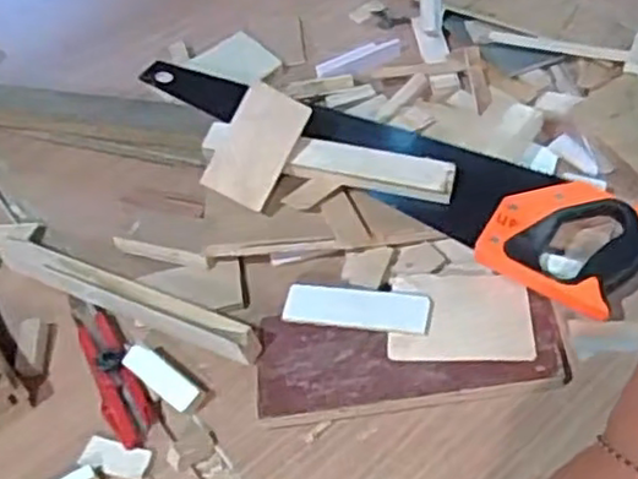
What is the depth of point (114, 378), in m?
0.651
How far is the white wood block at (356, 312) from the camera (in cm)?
66.4
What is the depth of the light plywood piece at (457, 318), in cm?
65.9
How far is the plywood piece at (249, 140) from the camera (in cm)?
70.9
